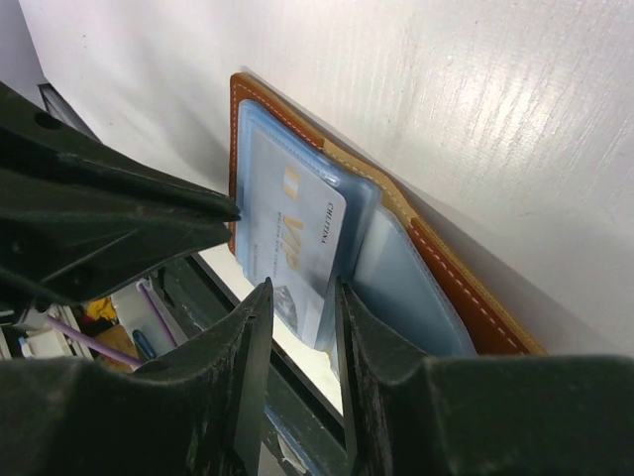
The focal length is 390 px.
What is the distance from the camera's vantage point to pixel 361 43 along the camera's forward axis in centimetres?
11.0

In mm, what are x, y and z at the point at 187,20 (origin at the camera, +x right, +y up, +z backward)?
(-61, 101, -178)

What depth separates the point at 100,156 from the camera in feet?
0.510

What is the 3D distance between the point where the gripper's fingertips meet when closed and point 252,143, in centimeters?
6.2

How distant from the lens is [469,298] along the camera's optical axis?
106 mm

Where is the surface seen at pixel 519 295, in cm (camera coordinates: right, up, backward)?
(5.2, -1.4, -10.1)

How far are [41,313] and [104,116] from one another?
0.241m

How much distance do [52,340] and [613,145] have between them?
2.774 metres

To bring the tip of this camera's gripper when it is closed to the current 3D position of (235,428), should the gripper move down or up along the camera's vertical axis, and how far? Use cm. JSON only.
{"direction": "down", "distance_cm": 1.9}

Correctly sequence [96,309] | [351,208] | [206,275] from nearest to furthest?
[351,208], [206,275], [96,309]

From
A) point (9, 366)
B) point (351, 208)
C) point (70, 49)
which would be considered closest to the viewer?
point (9, 366)

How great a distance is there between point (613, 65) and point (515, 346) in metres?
0.067

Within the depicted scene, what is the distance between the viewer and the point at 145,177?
0.524 feet

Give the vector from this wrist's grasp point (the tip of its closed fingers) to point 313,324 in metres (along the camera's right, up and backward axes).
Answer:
(0.003, -0.017, -0.019)

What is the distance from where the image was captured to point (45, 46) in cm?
43.4

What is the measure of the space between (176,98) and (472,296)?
191 mm

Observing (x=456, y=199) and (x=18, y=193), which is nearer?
(x=456, y=199)

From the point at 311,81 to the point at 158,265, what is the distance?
0.350ft

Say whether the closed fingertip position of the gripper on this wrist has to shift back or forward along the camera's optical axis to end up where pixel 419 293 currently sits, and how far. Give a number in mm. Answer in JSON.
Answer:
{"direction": "back", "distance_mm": 34}

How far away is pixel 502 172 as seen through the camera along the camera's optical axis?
9.3 cm

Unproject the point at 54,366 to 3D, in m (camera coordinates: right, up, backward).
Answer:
(-0.024, -0.011, -0.034)

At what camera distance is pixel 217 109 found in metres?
0.187

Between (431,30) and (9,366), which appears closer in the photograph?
(9,366)

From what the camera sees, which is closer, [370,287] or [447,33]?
[447,33]

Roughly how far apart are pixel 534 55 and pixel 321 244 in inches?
3.38

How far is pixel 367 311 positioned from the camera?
11.1cm

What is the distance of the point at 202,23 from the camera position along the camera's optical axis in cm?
16.9
